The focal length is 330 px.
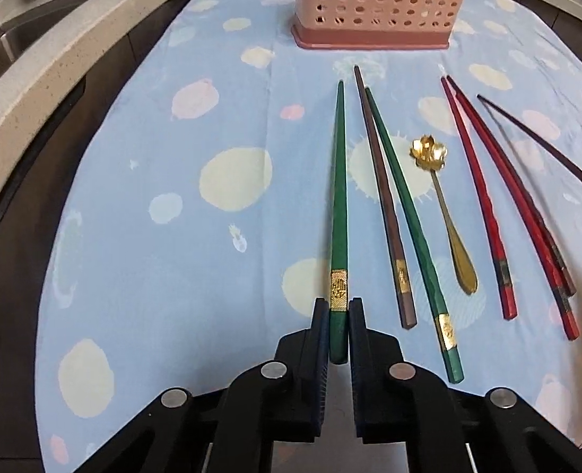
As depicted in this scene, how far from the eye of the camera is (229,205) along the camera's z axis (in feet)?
0.67

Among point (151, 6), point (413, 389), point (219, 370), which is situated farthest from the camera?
point (151, 6)

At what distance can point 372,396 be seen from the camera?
0.231 ft

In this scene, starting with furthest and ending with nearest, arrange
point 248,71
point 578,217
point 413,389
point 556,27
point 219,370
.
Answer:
point 556,27 → point 248,71 → point 578,217 → point 219,370 → point 413,389

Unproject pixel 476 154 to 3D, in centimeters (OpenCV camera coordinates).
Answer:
(14.6, -6.5, 22.4)

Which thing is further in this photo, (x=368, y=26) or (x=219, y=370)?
(x=368, y=26)

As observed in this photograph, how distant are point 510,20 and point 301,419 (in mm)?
653

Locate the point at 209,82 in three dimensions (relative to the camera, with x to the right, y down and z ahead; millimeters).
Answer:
(-77, -136, 265)

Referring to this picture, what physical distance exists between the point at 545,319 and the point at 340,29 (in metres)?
0.31

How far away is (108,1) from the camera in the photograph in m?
0.28

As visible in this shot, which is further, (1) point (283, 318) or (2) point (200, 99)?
(2) point (200, 99)

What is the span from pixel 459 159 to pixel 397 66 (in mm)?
127

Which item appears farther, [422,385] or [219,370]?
[219,370]

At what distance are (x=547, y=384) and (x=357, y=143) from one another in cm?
21.3

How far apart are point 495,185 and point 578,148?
15.2 centimetres

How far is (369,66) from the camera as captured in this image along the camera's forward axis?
0.28 metres

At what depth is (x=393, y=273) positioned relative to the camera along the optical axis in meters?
0.18

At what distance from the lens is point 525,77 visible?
28.9cm

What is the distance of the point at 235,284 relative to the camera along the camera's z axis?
0.589 feet

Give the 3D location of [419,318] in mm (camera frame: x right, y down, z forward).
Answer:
(70, 46, 167)

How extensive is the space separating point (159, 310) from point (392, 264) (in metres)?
0.14

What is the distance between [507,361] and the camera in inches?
5.87

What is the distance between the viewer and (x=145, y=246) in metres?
0.19
